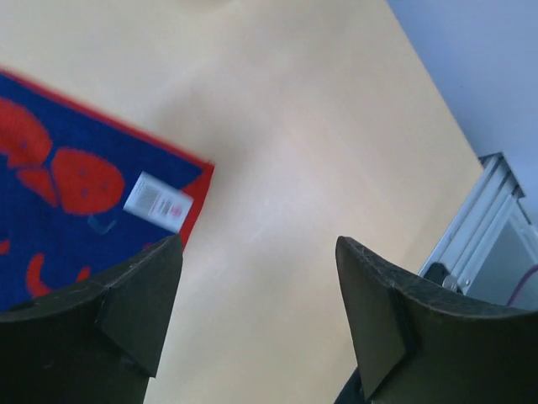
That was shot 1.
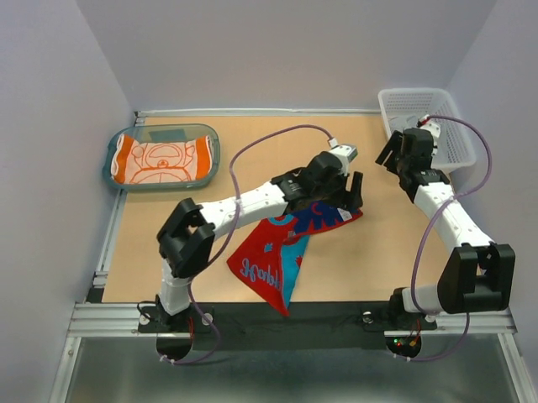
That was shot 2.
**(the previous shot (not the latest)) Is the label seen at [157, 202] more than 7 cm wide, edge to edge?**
no

